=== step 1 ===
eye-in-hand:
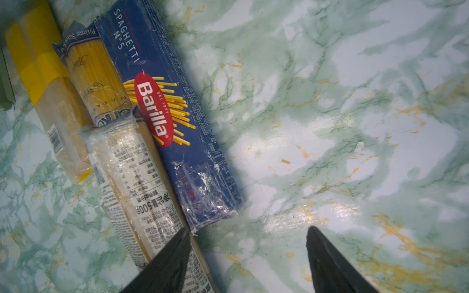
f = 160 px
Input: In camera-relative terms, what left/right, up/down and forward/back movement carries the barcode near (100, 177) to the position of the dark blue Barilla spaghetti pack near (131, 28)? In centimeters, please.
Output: 1.5 cm right, 15.3 cm up and 2.2 cm forward
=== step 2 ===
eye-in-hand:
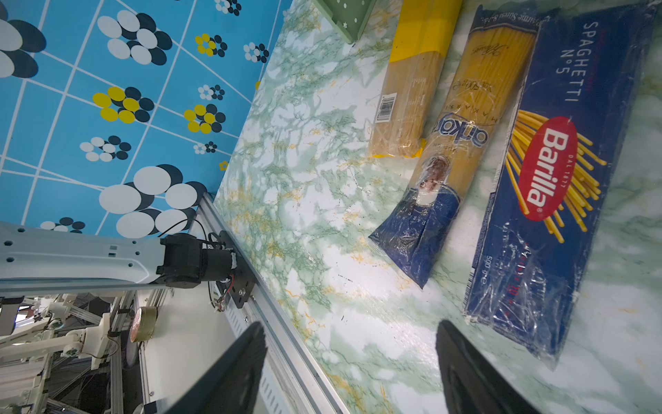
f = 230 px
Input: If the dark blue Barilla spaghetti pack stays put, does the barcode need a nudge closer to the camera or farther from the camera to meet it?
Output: closer
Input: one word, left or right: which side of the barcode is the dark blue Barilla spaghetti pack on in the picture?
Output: right
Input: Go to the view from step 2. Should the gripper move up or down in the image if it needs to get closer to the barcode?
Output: up
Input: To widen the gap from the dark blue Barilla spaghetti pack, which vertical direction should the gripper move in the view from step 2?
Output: down
